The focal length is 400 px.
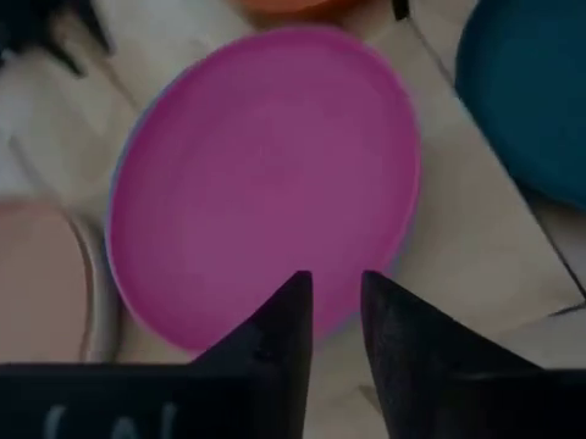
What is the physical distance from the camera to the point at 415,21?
0.302 metres

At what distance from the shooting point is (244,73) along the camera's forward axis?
24.7 centimetres

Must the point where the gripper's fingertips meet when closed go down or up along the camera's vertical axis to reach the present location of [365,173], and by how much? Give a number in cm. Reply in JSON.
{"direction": "up", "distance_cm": 4.5}

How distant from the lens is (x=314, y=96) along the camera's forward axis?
0.234 metres

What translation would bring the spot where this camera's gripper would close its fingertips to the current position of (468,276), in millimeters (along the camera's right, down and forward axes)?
(75, 9, 87)

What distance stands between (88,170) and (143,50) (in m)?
0.137

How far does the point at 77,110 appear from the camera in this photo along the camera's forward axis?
0.424 metres

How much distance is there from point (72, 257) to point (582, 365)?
318mm

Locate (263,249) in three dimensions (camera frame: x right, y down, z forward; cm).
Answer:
(-1.7, 1.7, 23.0)

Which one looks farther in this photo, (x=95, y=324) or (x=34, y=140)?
(x=34, y=140)

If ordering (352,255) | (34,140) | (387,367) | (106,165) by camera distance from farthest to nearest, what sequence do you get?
1. (34,140)
2. (106,165)
3. (352,255)
4. (387,367)

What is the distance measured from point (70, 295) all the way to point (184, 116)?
14.5 cm

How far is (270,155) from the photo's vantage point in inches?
9.69

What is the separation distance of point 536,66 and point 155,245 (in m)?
0.268

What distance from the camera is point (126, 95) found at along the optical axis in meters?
0.402

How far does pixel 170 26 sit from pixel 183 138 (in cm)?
21.5

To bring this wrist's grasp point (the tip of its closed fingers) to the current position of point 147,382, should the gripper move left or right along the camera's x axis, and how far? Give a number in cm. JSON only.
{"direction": "left", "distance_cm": 2.7}

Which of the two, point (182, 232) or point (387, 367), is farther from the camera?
point (182, 232)

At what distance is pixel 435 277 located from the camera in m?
0.202

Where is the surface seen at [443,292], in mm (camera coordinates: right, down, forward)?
(77, 37, 198)

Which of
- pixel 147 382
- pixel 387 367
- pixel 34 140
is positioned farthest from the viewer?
pixel 34 140

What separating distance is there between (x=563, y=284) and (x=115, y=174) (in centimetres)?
25.5

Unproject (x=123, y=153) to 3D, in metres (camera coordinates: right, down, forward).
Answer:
(-0.106, -0.042, 0.253)

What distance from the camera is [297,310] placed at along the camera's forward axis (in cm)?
7.9

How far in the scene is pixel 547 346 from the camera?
0.679ft

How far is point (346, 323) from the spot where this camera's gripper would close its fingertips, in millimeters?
81
